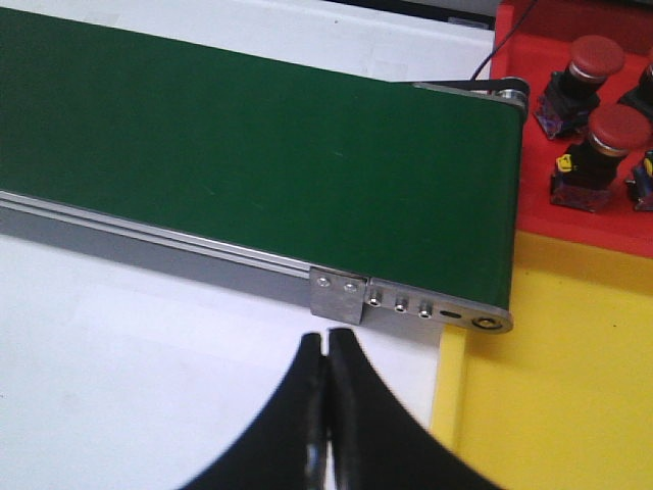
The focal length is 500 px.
<question>camera to the red button located at 597,55 distance pls
In inches, please. A rough figure will do. Tell me briefly.</question>
<answer>Looks like 14 in.</answer>
<question>How far left or right should I steer the arm to line up with the red button located at 597,55? In inches, please. A rough figure will do. Tell me briefly.</question>
<answer>Around 7 in to the right.</answer>
